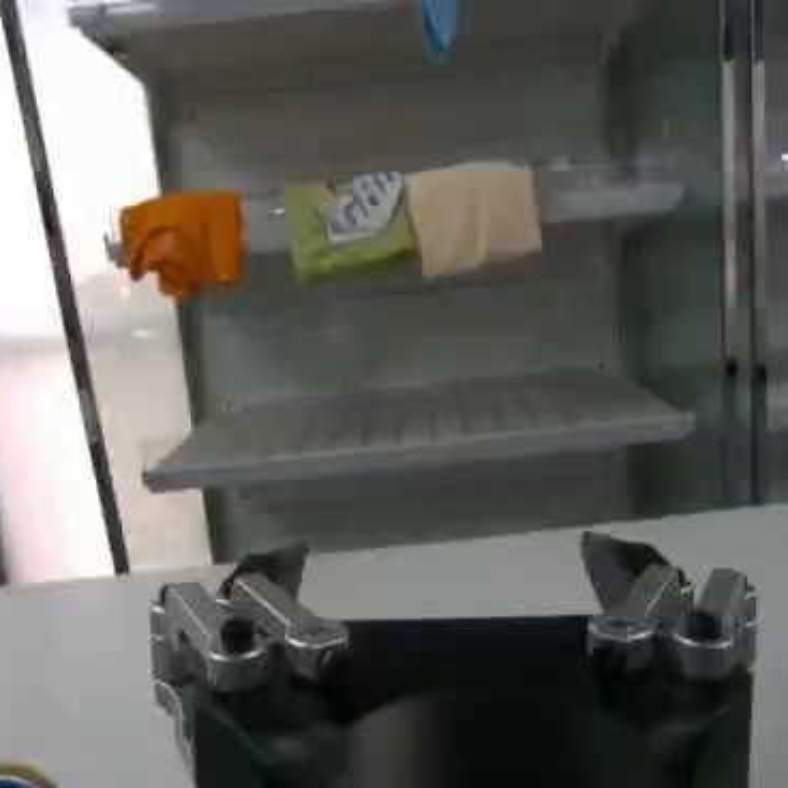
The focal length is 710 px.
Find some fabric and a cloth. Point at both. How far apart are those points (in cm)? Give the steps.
Fabric: pixel (347, 215), depth ~ 108.1 cm
Cloth: pixel (472, 200), depth ~ 108.0 cm
Difference across the image ~ 19.1 cm
Depth difference = 108.1 - 108.0 = 0.1 cm
Straight-line distance = sqrt(difference across the image**2 + depth difference**2) = sqrt(19.1**2 + 0.1**2) = 19.1 cm
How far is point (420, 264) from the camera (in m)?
1.092
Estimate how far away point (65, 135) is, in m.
1.623
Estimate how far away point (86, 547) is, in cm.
184.8
